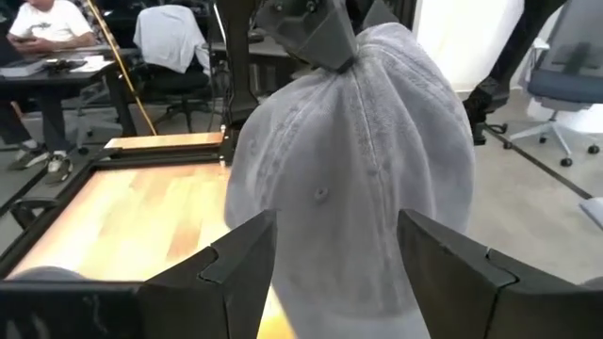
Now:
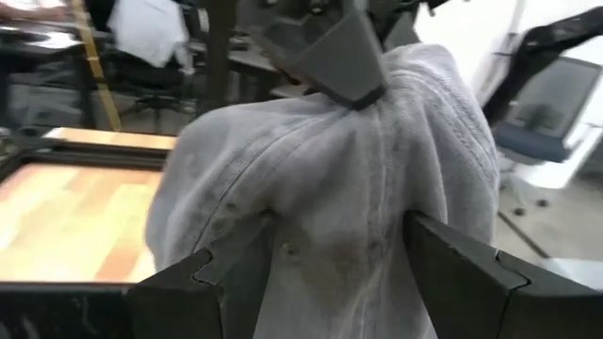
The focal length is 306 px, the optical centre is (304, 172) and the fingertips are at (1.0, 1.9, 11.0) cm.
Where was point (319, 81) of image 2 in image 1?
[315, 59]
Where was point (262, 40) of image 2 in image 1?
[276, 36]
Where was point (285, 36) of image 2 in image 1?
[291, 31]
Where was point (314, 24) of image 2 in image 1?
[310, 20]
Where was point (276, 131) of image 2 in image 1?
[298, 105]
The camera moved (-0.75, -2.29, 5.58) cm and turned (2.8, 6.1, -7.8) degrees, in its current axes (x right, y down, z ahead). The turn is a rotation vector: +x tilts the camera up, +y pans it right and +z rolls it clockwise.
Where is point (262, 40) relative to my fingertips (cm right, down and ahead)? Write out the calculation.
Same point in image 1: (276, 36)
Lens distortion: small
Without the rotation = (276, 36) rotated by (-2.8, -6.1, 7.8) degrees = (261, 47)
Shift in y = 47 - 40 = 7 px, too small to triangulate
Depth ~ 12.6 cm
Right of the camera = (x - centre x) * depth / focal length = (262 - 304) * 12.6 / 306 = -1.7 cm
Down from the camera = (y - centre y) * depth / focal length = (40 - 172) * 12.6 / 306 = -5.4 cm
Offset = (right, down, depth) - fingertips = (-1.7, -5.4, 12.6) - (1.0, 1.9, 11.0) = (-2.7, -7.3, 1.6) cm
Is that point where the fingertips would close? no
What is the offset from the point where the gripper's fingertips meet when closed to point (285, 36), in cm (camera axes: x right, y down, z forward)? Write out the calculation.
Same point in image 1: (291, 31)
Lens distortion: small
Without the rotation = (291, 31) rotated by (-2.8, -6.1, 7.8) degrees = (277, 45)
Shift in y = 45 - 36 = 9 px, too small to triangulate
Depth ~ 11.7 cm
Right of the camera = (x - centre x) * depth / focal length = (285 - 304) * 11.7 / 306 = -0.7 cm
Down from the camera = (y - centre y) * depth / focal length = (36 - 172) * 11.7 / 306 = -5.2 cm
Offset = (right, down, depth) - fingertips = (-0.7, -5.2, 11.7) - (1.0, 1.9, 11.0) = (-1.7, -7.1, 0.7) cm
Is that point where the fingertips would close? no
